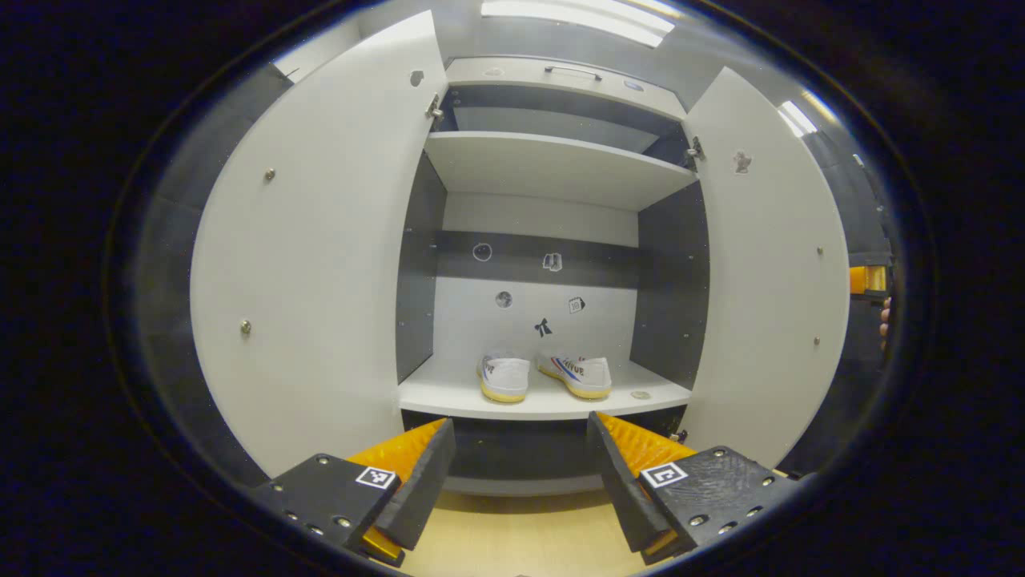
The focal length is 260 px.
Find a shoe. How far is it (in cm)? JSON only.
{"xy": [503, 371], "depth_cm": 37.1}
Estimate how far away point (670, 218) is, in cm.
47.2
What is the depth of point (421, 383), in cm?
41.4
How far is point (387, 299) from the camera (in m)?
0.307
